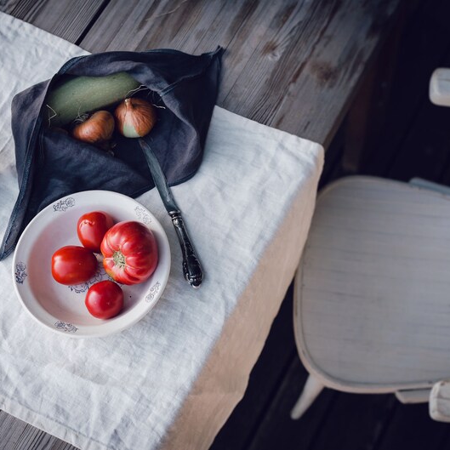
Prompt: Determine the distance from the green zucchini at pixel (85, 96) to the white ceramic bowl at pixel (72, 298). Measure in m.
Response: ~0.30 metres.

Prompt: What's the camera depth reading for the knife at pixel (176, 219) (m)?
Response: ~1.31 metres.

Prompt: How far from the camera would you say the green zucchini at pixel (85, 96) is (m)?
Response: ~1.35 metres.

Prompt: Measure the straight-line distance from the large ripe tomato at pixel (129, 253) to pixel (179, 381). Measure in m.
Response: ~0.19 metres.

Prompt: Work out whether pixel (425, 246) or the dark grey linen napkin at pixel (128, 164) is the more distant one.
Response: Pixel (425, 246).

